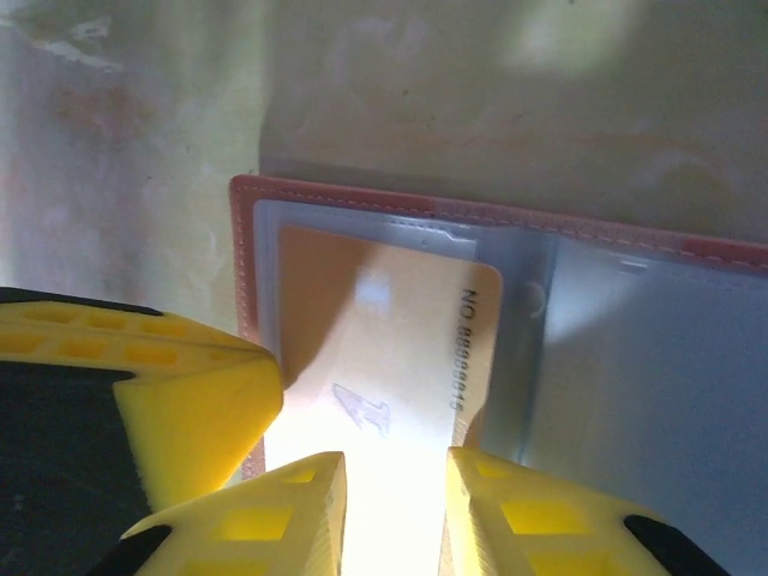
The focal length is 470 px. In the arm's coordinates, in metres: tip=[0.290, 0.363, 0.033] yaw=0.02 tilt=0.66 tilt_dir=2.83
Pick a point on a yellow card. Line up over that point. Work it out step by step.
Yellow card: pixel (384, 323)
Going straight down, the gripper lands at: (420, 451)
Error right in the picture ≈ -0.008 m
Error up in the picture ≈ 0.027 m
Picture right, in the arm's axes = (cos(yaw), sin(yaw)) = (cos(0.02), sin(0.02)) = (1.000, 0.020)
Picture up, in the arm's axes = (-sin(yaw), cos(yaw)) = (-0.020, 1.000)
Move = error right × picture right + error up × picture up = -0.008 × (1.000, 0.020) + 0.027 × (-0.020, 1.000) = (-0.009, 0.027) m
New position = tip + move = (0.290, 0.363) + (-0.009, 0.027) = (0.281, 0.390) m
Length of the move = √((-0.009)² + 0.027²) = 0.028 m
Lined up before the move (within 0.02 m)? 0.028 ≥ 0.02, so no
